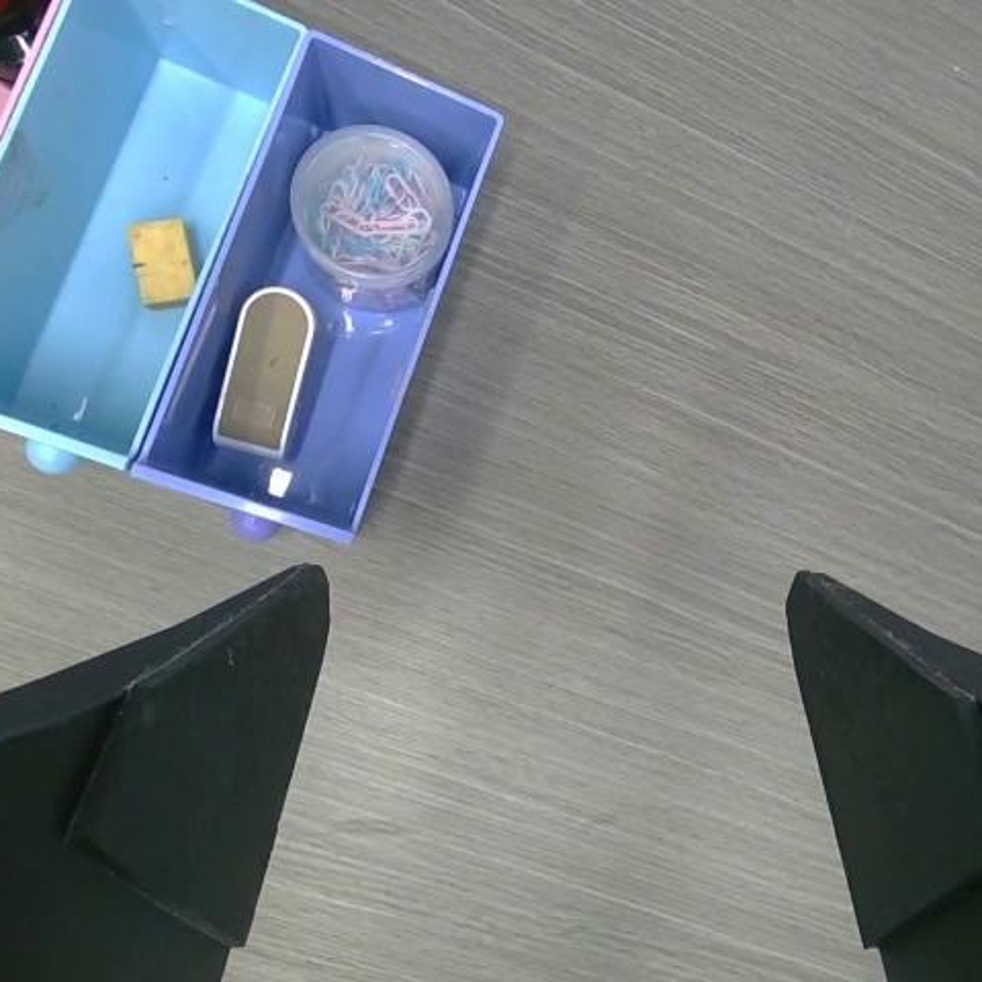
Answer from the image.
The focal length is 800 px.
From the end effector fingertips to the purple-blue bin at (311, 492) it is 221 millimeters.
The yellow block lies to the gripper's left.
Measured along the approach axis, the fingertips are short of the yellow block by 195 millimeters.
